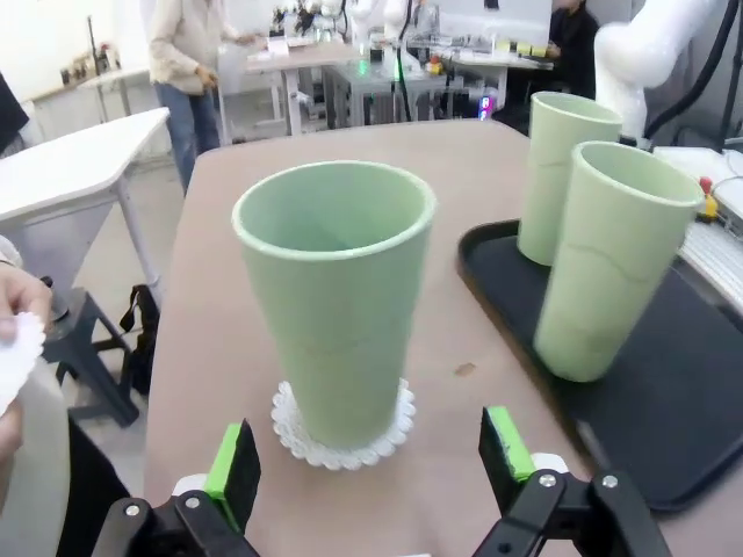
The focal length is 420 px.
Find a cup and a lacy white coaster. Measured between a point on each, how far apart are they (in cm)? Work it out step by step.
Cup: at (331, 232), depth ≈ 22.8 cm
Lacy white coaster: at (287, 418), depth ≈ 27.2 cm
Difference in the image plane ≈ 12.4 cm
Depth difference = 27.2 − 22.8 = 4.4 cm
Total distance = √(difference in the image plane² + depth difference²) = √(12.4² + 4.4²) = 13.2 cm
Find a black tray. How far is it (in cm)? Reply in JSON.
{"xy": [662, 420], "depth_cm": 24.8}
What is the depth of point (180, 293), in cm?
38.0
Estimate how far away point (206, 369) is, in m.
0.308
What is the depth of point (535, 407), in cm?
27.2
